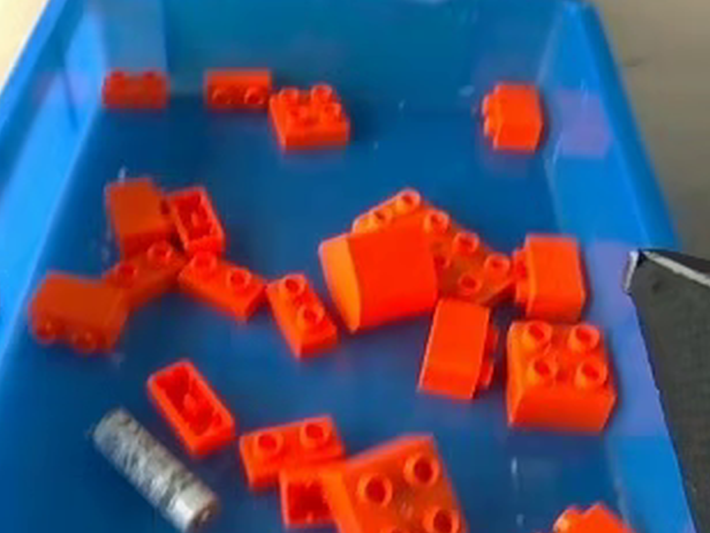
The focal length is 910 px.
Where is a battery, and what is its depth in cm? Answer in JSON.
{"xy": [187, 504], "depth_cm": 25.4}
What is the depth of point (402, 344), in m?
0.304
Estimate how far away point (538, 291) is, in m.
0.301
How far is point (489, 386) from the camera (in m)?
0.291
